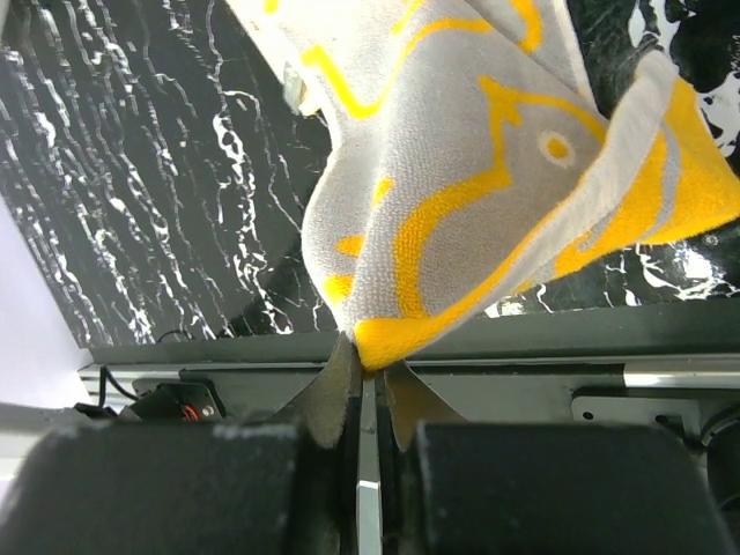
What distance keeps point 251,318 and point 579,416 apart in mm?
311

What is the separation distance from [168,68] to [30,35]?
0.746ft

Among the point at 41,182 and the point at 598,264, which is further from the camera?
the point at 41,182

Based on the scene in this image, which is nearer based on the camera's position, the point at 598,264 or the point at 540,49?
the point at 540,49

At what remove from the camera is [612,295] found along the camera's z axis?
10.28 inches

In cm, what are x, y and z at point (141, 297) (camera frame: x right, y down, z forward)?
(-29.3, 1.9, 56.6)

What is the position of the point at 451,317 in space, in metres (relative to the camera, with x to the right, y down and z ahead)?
(0.022, 0.010, 0.128)

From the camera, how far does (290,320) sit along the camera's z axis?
1.393 feet

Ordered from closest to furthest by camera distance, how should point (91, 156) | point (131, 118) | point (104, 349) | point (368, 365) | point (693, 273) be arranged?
point (368, 365)
point (693, 273)
point (131, 118)
point (91, 156)
point (104, 349)

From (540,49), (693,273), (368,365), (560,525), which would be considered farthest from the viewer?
(693,273)

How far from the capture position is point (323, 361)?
428mm

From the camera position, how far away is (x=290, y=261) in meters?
0.40

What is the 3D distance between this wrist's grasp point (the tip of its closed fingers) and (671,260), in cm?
18.5

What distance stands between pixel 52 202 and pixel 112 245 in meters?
0.13

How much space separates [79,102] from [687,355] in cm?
59.4

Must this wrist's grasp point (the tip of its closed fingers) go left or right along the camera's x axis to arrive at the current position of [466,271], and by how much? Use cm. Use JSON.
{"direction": "right", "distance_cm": 2.9}

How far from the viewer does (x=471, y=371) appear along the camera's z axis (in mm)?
335

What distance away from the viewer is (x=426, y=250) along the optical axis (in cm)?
13.3

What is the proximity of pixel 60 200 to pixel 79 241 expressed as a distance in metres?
0.06

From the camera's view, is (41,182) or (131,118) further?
(41,182)

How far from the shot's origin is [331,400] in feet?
0.29

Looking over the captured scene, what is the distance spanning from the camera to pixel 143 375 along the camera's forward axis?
0.64 meters

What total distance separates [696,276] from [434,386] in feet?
0.64

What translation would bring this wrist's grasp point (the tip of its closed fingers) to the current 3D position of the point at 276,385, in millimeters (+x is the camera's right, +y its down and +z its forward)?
(-101, 89, 325)

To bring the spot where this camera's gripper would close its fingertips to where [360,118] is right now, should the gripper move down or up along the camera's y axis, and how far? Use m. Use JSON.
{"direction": "up", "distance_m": 0.091}

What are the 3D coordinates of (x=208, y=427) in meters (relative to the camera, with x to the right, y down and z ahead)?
(-0.013, 0.011, 0.034)

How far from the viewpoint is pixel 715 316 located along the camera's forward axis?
0.24m
